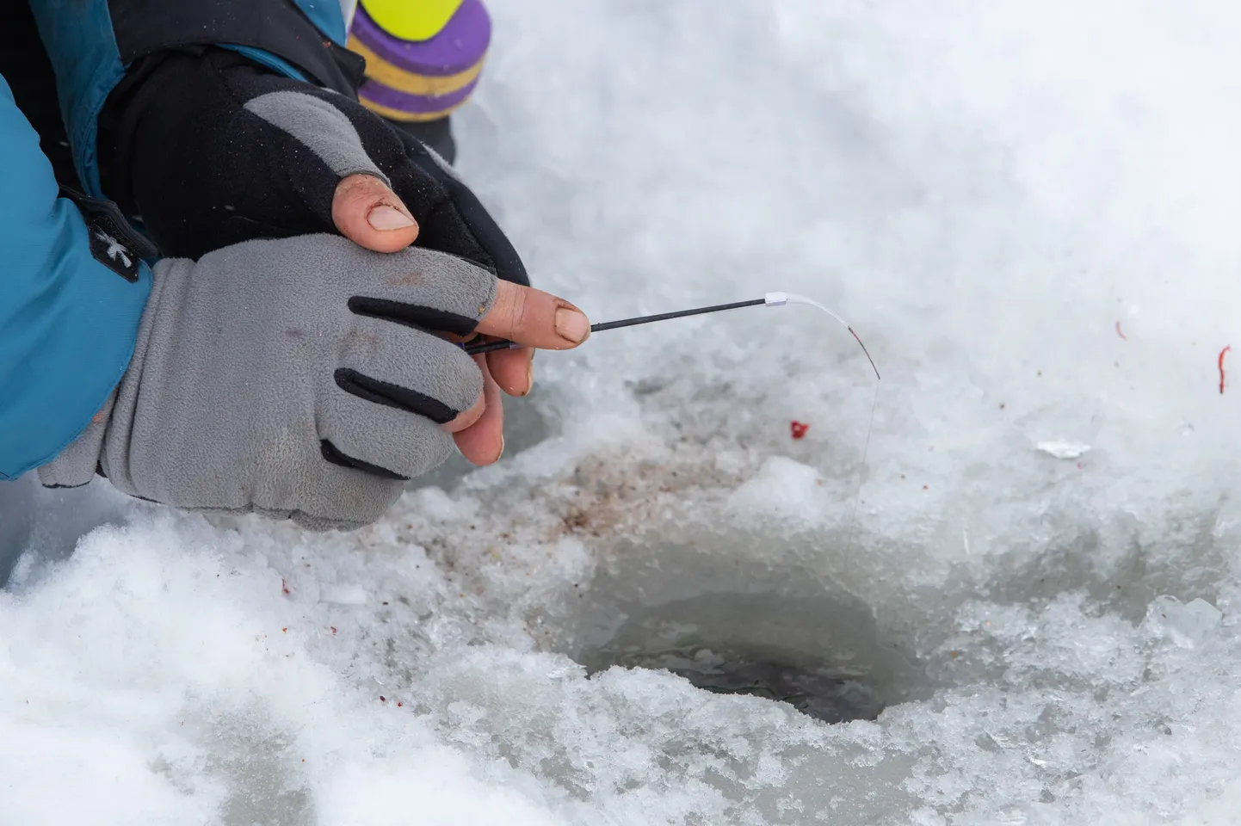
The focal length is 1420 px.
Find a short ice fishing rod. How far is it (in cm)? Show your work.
Location: (696, 311)
Endpoints: (466, 348), (838, 315)
Size in pixels = sqrt((838 - 466)^2 + (348 - 315)^2) = 373 px
Actual size: about 13.3 cm
Distance = focal length * actual size / size in pixels = 1420 * 13.3 / 373 = 50.6 cm
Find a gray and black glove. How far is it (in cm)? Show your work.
Location: (289, 379)
Endpoints: (40, 469), (490, 305)
Size in pixels = sqrt((490 - 40)^2 + (469 - 305)^2) = 479 px
Actual size: about 15.0 cm
Distance = focal length * actual size / size in pixels = 1420 * 15.0 / 479 = 44.5 cm
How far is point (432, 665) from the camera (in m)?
0.50
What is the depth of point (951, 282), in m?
0.61
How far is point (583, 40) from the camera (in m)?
0.70
